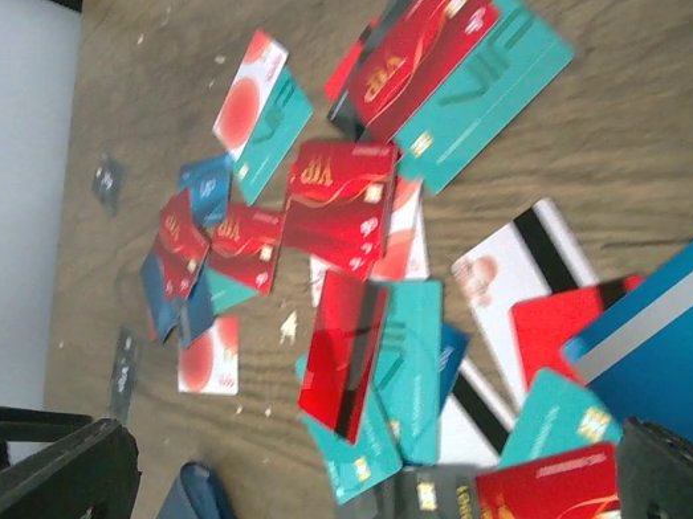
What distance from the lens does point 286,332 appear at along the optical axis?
1.071 feet

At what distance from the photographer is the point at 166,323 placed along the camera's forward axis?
17.46 inches

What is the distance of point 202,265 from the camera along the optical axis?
0.408 m

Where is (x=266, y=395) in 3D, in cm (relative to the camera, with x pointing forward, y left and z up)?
(33.5, 5.1, -8.8)

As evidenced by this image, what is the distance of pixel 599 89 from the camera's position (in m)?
0.200

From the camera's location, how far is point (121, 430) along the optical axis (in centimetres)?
9.2

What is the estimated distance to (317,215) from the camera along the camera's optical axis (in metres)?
0.313

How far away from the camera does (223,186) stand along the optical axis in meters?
0.399

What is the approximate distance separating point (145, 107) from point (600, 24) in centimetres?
44.8

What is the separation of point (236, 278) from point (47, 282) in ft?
1.658

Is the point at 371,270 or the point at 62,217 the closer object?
the point at 371,270

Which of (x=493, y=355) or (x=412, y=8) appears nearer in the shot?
(x=493, y=355)

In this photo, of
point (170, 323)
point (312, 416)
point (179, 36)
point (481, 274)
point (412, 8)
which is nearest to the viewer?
point (481, 274)

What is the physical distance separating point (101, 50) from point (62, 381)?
404 millimetres

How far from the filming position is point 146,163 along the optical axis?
0.508 m

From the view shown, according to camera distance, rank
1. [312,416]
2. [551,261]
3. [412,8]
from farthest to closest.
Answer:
[312,416]
[412,8]
[551,261]

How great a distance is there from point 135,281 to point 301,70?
0.273 m

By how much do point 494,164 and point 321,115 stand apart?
0.434 ft

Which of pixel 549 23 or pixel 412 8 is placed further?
pixel 412 8

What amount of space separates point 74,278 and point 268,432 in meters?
0.415

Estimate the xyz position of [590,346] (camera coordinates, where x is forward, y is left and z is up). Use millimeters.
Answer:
(191, -92, -33)

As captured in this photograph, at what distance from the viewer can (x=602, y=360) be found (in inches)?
7.36

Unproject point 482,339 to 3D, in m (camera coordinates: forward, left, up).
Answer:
(0.226, -0.060, -0.035)
